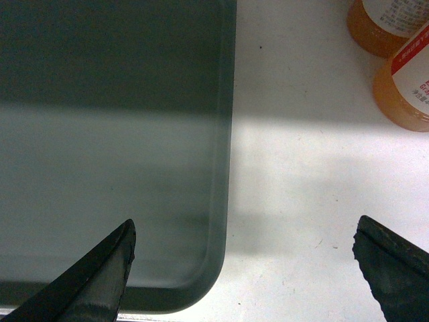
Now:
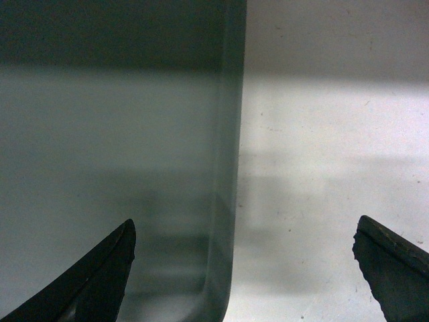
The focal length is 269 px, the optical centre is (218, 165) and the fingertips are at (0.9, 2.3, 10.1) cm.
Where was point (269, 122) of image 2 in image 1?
[253, 142]
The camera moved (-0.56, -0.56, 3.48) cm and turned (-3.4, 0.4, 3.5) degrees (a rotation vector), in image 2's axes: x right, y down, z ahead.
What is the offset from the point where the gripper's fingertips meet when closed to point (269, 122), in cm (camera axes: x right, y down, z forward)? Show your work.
Same point in image 1: (253, 142)
Lens distortion: small
Corrected for the turn = (253, 142) rotated by (3.4, -0.4, -3.5) degrees = (249, 124)
Shift in x = 249 − 269 = -20 px
Pixels from centre = 249 − 218 = 31 px
Depth = (focal length × move right − pixels from centre × move ahead) / shift = (269 × (-0.56) − 31 × 3.48) / (-20) = (-150.64 − 107.88) / (-20) = -258.52 / (-20) = 12.9 cm
Right of the camera = (x − centre x) × depth / focal length = (269 − 218) × 12.9 / 269 = 2.4 cm
Down from the camera = (y − centre y) × depth / focal length = (122 − 165) × 12.9 / 269 = -2.1 cm
Offset = (right, down, depth) − fingertips = (2.4, -2.1, 12.9) − (0.9, 2.3, 10.1) = (1.5, -4.4, 2.8) cm
If I closed now, would that point be between the fingertips? no
